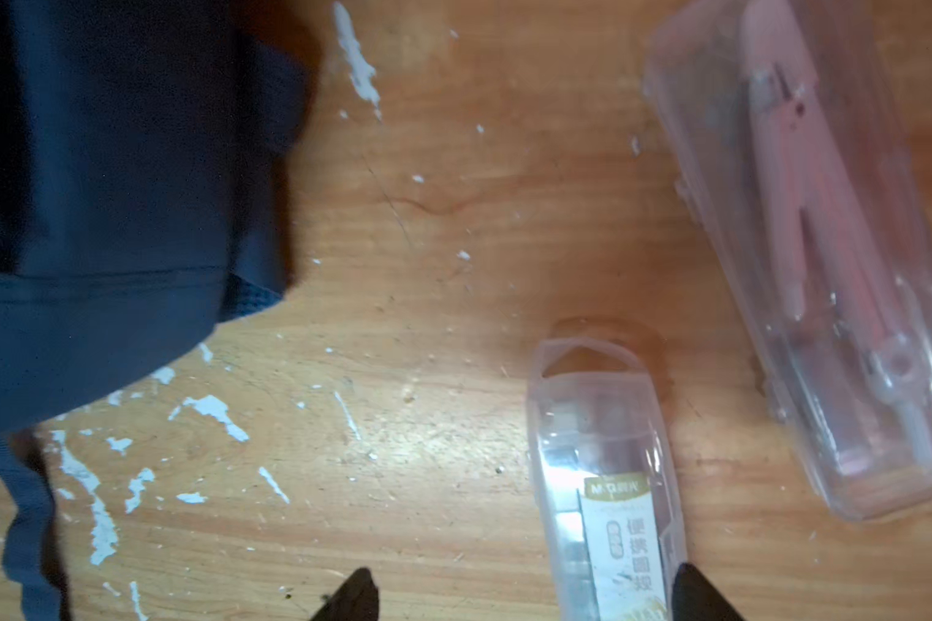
Suppose the picture is rotated 270 degrees clockwise. Is the pink compass then in the top or bottom half? -> top
If the pink compass slid a bit leftward in the camera's view, would the room between it and the gripper become smaller or larger? -> smaller
